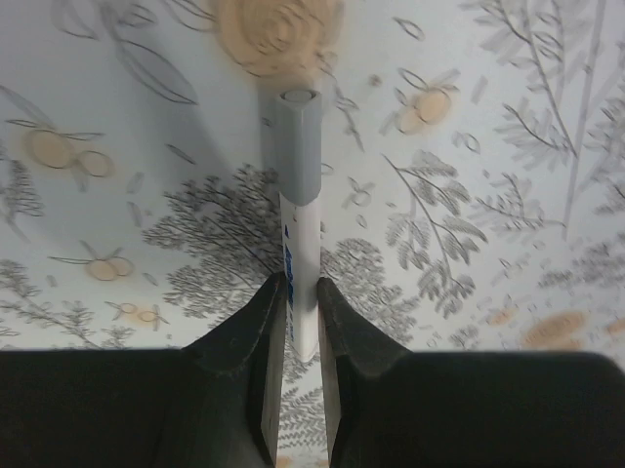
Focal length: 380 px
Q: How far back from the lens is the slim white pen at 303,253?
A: 13.4cm
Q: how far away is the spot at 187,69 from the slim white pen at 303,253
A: 6.8cm
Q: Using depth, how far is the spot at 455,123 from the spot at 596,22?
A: 4.2cm
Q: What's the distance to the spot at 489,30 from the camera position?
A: 9.9cm
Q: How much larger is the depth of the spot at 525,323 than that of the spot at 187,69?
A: 12.5cm
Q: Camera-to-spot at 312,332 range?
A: 15.8cm
